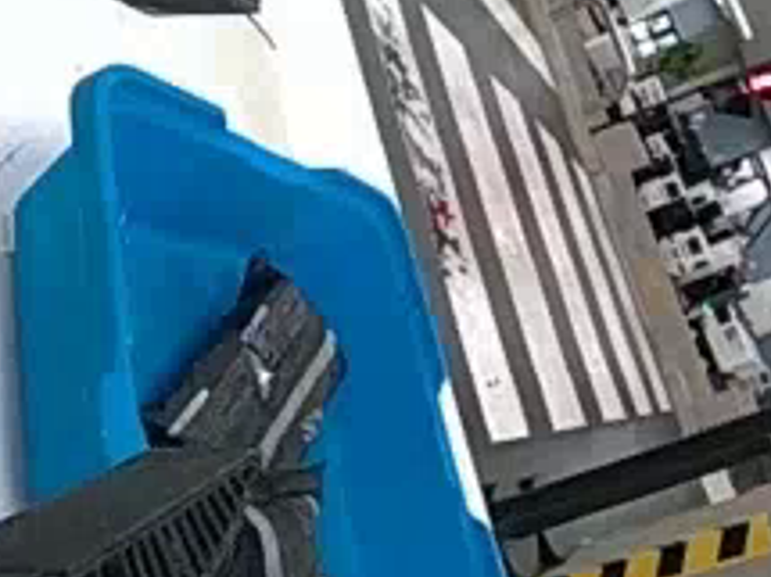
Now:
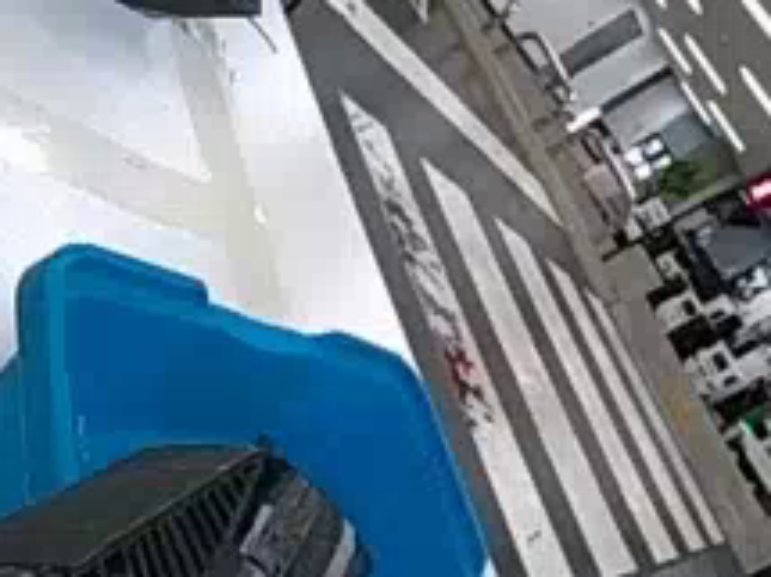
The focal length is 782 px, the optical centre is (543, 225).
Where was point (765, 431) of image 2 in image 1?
[727, 316]
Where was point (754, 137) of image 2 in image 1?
[764, 26]
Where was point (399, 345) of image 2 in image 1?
[388, 189]
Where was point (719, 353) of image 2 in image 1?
[694, 237]
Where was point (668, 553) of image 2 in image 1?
[617, 413]
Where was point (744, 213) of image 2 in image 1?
[739, 102]
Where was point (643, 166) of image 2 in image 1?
[647, 42]
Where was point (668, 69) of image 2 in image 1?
out of view
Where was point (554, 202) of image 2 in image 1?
[551, 66]
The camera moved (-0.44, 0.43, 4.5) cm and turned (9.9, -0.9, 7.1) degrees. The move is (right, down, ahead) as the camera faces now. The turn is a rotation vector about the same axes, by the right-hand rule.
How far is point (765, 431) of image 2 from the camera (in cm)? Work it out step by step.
Same point in image 1: (727, 316)
Lens distortion: small
Corrected for the turn = (727, 316) rotated by (-9.9, 0.9, -7.1) degrees = (765, 432)
Shift in y = 432 - 431 = 1 px, too small to triangulate
Depth ≈ 925.2 cm
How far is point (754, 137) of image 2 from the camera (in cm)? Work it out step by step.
Same point in image 1: (764, 26)
Lens distortion: small
Corrected for the turn = (764, 26) rotated by (-9.9, 0.9, -7.1) degrees = (753, 139)
Shift in y = 139 - 137 = 2 px, too small to triangulate
Depth ≈ 795.6 cm
